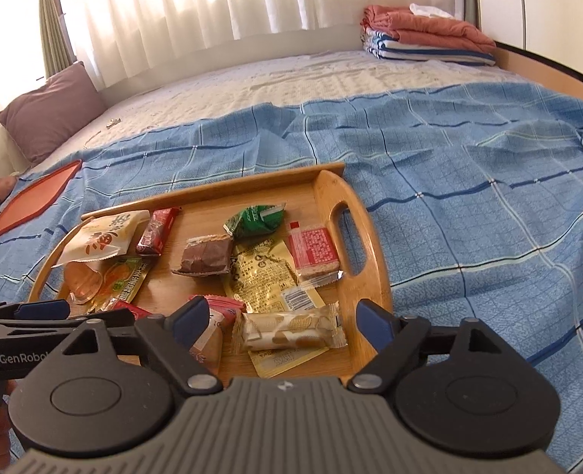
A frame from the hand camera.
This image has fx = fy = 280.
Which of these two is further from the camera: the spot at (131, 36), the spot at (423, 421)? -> The spot at (131, 36), by depth.
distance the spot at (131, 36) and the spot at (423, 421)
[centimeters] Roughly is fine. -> They're about 175 cm apart.
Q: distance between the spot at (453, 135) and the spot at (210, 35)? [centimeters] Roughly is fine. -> About 132 cm, straight-line.
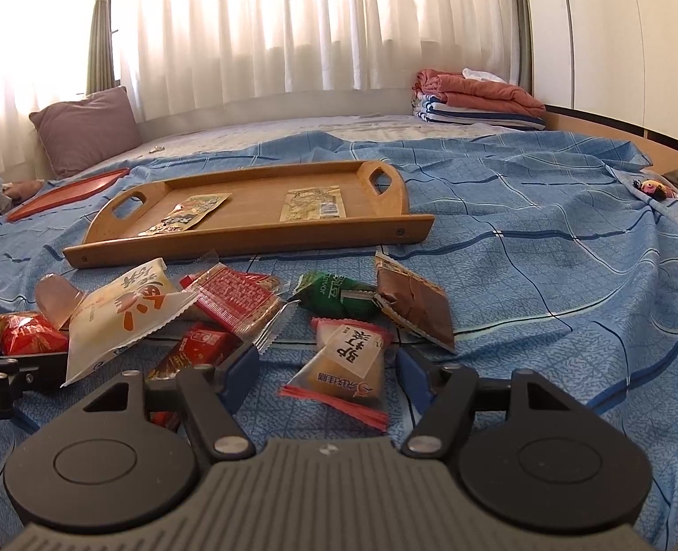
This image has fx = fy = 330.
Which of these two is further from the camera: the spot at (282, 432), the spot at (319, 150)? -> The spot at (319, 150), by depth.
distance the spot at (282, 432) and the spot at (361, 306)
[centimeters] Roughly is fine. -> They're about 9 cm apart.
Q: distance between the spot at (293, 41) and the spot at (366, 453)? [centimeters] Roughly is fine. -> About 175 cm, straight-line.
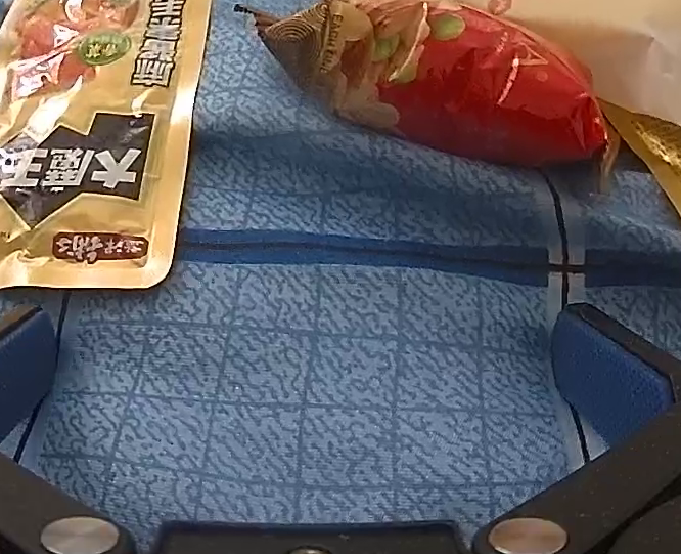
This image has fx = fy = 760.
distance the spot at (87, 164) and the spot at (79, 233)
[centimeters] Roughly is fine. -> They're about 2 cm apart.
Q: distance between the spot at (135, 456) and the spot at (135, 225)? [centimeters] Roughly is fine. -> About 5 cm, straight-line.
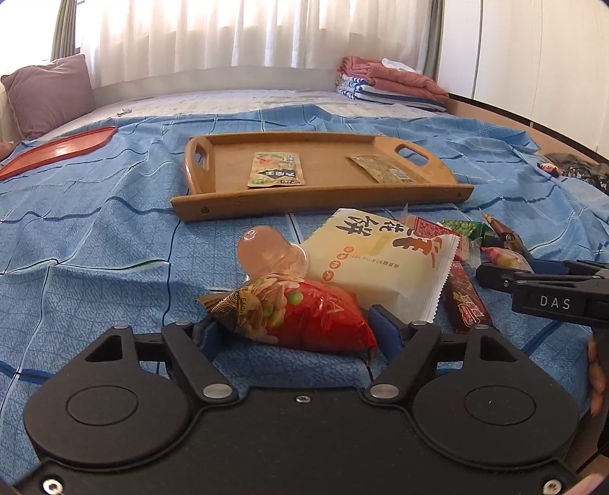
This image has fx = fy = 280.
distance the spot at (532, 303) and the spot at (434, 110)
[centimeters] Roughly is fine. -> They're about 154 cm apart.
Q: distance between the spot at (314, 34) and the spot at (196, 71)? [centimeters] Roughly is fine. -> About 71 cm, straight-line.
